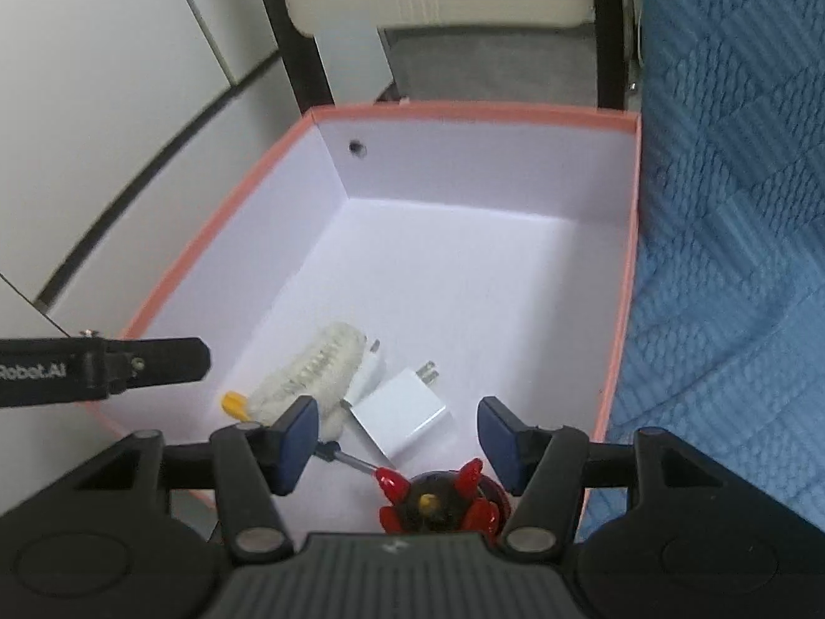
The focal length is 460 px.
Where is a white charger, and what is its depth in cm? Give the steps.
Pixel: (401, 410)
Endpoints: (366, 433), (428, 386)
Span in pixels = √((428 − 366)² + (433 − 386)²) = 78 px
Physical span ≈ 5.4 cm
Distance = focal length × physical span / span in pixels = 460 × 5.4 / 78 = 31.8 cm
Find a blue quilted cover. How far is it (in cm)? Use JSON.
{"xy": [758, 345], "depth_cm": 27.9}
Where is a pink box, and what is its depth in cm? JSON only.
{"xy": [471, 235], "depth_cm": 43.1}
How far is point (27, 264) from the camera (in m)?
0.352
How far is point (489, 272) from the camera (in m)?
0.399
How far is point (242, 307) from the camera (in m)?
0.404
